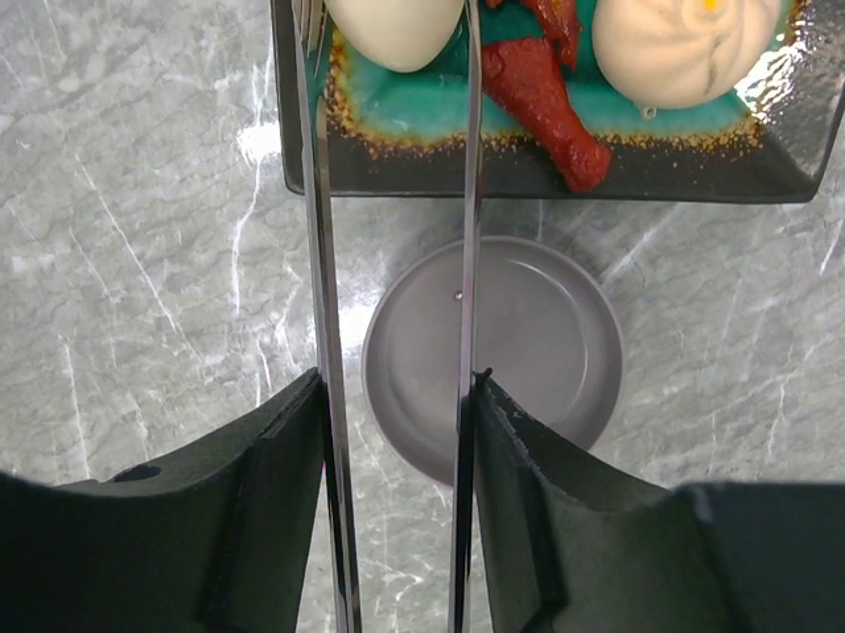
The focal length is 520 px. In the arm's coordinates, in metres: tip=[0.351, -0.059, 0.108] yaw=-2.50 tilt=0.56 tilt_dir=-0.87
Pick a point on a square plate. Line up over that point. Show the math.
Square plate: at (755, 145)
Spot straight below the gripper: (416, 296)
Offset right in the picture ≈ 0.131 m
Offset up in the picture ≈ 0.067 m
Picture right, in the arm's axes = (cos(yaw), sin(yaw)) = (cos(-2.50), sin(-2.50)) = (-0.801, -0.598)
Picture up, in the arm's axes = (-sin(yaw), cos(yaw)) = (0.598, -0.801)
Move = offset right × picture right + offset up × picture up = 0.131 × (-0.801, -0.598) + 0.067 × (0.598, -0.801) = (-0.065, -0.132) m
Goal = tip + move = (0.351, -0.059) + (-0.065, -0.132) = (0.286, -0.191) m
Distance to move = √((-0.065)² + (-0.132)²) = 0.147 m
Lined up already (within 0.02 m)? 0.147 ≥ 0.02, so no
